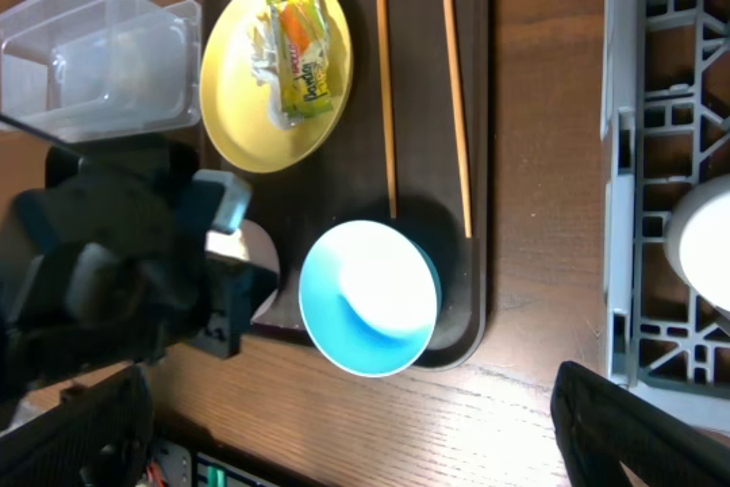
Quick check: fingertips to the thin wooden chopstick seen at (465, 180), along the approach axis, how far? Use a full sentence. The thin wooden chopstick seen at (465, 180) lies ahead of the gripper tips, along the gripper axis, by 9.9 inches.
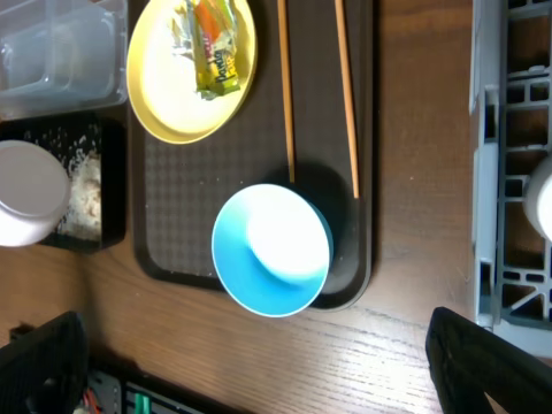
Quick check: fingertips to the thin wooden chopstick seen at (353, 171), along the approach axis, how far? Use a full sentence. The thin wooden chopstick seen at (353, 171) lies ahead of the gripper tips, along the gripper axis, by 9.6 inches.
